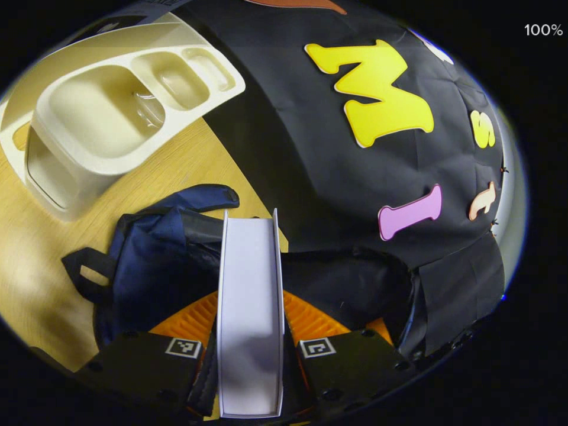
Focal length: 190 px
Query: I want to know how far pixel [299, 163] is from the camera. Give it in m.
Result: roughly 0.50 m
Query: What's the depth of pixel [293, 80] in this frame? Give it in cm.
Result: roughly 33 cm
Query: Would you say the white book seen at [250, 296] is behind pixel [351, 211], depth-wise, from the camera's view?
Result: no
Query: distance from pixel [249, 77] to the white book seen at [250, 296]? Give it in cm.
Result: roughly 47 cm
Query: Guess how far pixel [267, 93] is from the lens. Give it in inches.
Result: roughly 14 in
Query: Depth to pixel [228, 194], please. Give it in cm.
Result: roughly 38 cm
